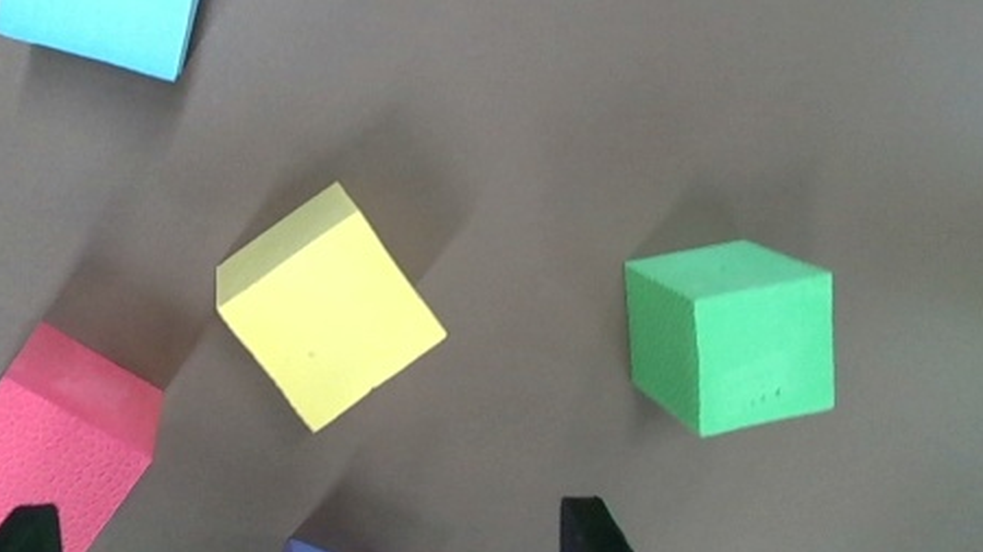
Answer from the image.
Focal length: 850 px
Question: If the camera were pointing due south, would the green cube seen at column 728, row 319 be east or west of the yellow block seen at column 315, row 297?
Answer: west

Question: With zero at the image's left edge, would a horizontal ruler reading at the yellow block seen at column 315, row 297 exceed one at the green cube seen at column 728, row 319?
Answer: no

